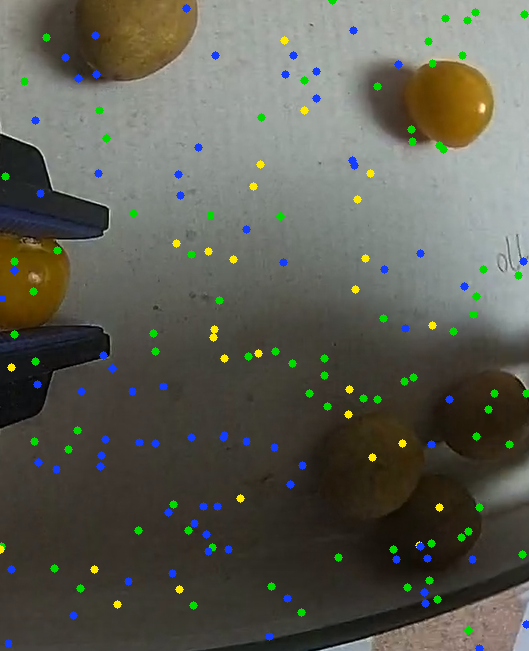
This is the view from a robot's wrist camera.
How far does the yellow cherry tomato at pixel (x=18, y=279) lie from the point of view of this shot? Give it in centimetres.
10.8 cm
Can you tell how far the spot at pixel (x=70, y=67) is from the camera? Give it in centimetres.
12.0 cm
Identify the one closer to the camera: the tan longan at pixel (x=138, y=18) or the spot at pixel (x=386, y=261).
the tan longan at pixel (x=138, y=18)
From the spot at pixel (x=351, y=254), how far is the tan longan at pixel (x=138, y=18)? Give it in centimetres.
7.7 cm
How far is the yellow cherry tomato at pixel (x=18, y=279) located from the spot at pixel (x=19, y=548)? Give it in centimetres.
7.6 cm
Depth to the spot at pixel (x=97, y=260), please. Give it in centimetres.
12.9 cm
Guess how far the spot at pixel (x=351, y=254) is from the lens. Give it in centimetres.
14.2 cm
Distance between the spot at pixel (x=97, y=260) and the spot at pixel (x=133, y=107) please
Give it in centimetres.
3.7 cm
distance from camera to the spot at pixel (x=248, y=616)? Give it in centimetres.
13.4 cm
